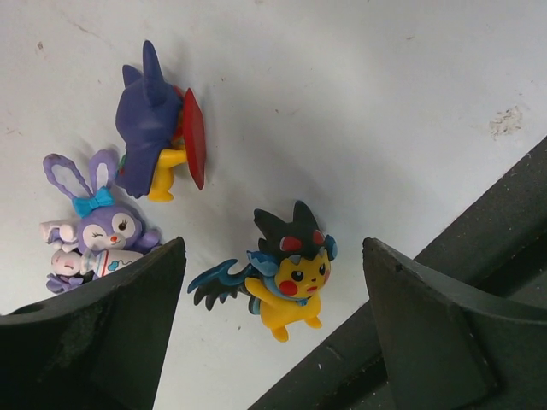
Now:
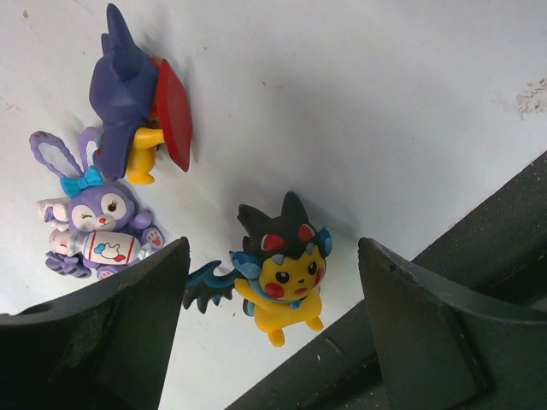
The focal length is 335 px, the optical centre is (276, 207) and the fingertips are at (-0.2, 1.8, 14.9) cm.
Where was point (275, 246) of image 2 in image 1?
[293, 247]
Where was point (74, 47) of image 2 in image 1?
[90, 76]
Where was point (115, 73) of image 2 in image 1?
[148, 99]
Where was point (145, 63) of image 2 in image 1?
[171, 92]
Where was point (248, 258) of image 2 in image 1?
[267, 257]
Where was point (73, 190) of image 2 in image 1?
[84, 210]
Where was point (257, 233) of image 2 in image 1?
[275, 235]
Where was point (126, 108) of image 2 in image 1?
[152, 131]
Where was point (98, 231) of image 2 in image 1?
[110, 249]
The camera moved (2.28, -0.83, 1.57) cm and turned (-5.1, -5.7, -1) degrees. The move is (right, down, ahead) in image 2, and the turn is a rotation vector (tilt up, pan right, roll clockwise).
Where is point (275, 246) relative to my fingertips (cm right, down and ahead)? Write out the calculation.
Same point in image 1: (293, 247)
Lens distortion: small
With the camera's turn undone = (293, 247) rotated by (5.1, 5.7, 1) degrees = (326, 218)
Disparity in x = 326 - 275 = 51 px
Pixels from centre = 326 - 276 = 50 px
Depth = (focal length × move right - pixels from centre × move ahead) / disparity = (335 × 2.28 - 50 × 1.57) / 51 = (763.8 - 78.5) / 51 = 685.3 / 51 = 13.4 cm
Right of the camera = (x - centre x) × depth / focal length = (275 - 276) × 13.4 / 335 = 0.0 cm
Down from the camera = (y - centre y) × depth / focal length = (246 - 207) × 13.4 / 335 = 1.6 cm
From the fingertips = (right, down, depth) - fingertips = (0.0, 1.6, 13.4) - (-0.2, 1.8, 14.9) = (0.2, -0.2, -1.5) cm
Between the fingers? maybe
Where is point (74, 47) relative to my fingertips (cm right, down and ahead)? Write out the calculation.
Same point in image 1: (90, 76)
Lens distortion: small
With the camera's turn undone = (90, 76) rotated by (5.1, 5.7, 1) degrees = (128, 45)
Disparity in x = 128 - 74 = 54 px
Pixels from centre = 128 - 276 = -148 px
Depth = (focal length × move right - pixels from centre × move ahead) / disparity = (335 × 2.28 - (-148) × 1.57) / 54 = (763.8 - (-232.36)) / 54 = 996.16 / 54 = 18.4 cm
Right of the camera ≈ -11.2 cm
Down from the camera ≈ -8.9 cm
From the fingertips = (right, down, depth) - fingertips = (-11.2, -8.9, 18.4) - (-0.2, 1.8, 14.9) = (-11.0, -10.7, 3.5) cm
Between the fingers? no
